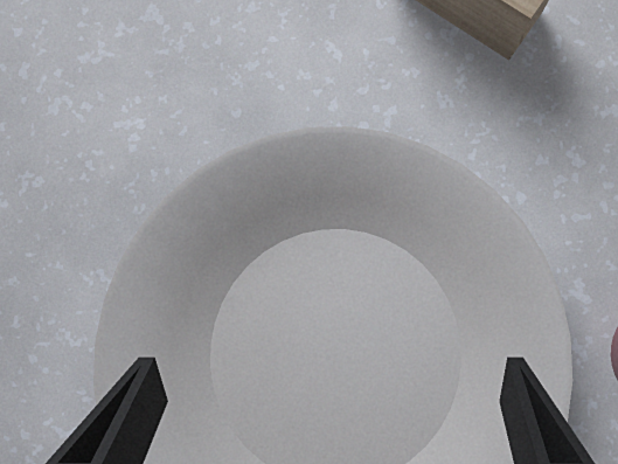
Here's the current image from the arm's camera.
Let me know the depth of the plate near x=333, y=329. Answer: 244 mm
please estimate depth for point x=287, y=34 Answer: 264 mm
Measured from the camera, is point x=179, y=196 farther than point x=60, y=4? Answer: Nope
I need to know: is point x=527, y=157 nearer the camera than point x=96, y=32 is? Answer: Yep
How far off is point x=340, y=278 from whoever took this picture? Answer: 245 mm
Is point x=252, y=203 less than 100 mm out from the lens? Answer: Nope
